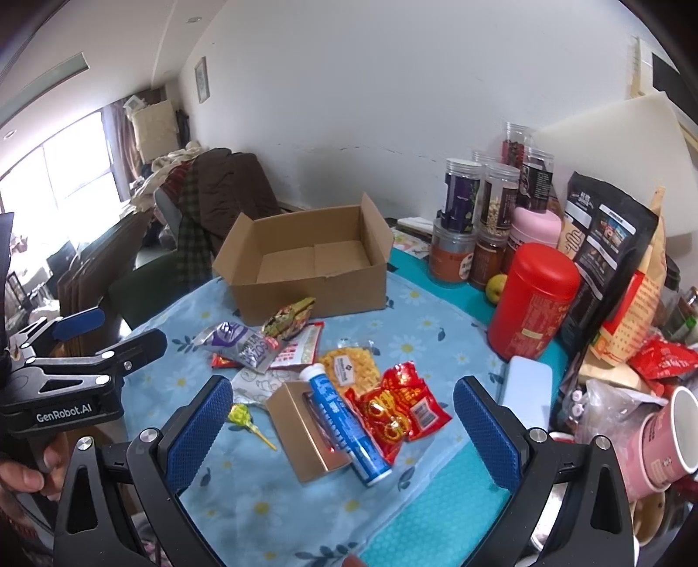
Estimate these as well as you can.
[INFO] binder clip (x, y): no binder clip in this image
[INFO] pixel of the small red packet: 222,361
